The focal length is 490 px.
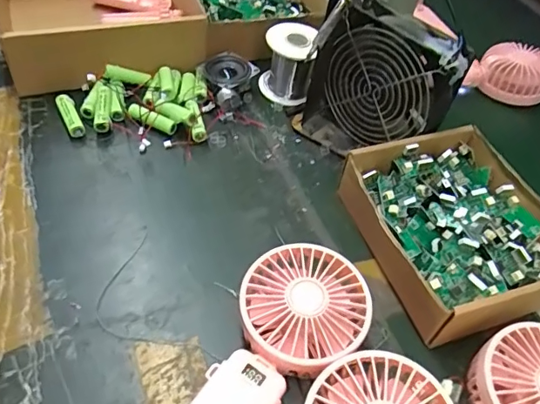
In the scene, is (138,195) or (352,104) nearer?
(138,195)

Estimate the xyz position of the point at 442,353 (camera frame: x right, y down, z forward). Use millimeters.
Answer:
(127, 112, 359)

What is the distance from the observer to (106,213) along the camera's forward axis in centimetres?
40.5

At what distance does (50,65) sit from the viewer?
54.3 cm

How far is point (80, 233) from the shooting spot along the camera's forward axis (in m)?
0.39

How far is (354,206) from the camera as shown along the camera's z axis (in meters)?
0.41

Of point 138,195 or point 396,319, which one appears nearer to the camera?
point 396,319

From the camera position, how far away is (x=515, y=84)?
57.0 centimetres

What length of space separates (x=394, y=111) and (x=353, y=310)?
206 millimetres

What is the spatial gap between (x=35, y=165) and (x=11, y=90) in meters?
0.11

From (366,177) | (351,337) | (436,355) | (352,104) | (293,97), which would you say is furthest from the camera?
(293,97)

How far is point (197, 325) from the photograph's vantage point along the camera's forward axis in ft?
1.17

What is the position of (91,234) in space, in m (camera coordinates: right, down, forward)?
(-0.145, 0.026, 0.394)

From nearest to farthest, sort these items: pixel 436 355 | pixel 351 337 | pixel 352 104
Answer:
pixel 351 337
pixel 436 355
pixel 352 104

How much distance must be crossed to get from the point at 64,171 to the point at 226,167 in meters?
0.14

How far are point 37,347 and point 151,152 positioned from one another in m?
0.20

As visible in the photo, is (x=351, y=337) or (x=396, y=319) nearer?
(x=351, y=337)

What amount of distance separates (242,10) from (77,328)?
0.40 meters

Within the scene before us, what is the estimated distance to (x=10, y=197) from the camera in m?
0.41

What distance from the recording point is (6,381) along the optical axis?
12.41 inches

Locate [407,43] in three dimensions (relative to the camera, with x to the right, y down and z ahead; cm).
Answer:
(11.7, -13.6, 41.5)

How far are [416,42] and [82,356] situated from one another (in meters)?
0.36

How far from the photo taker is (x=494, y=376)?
308 millimetres
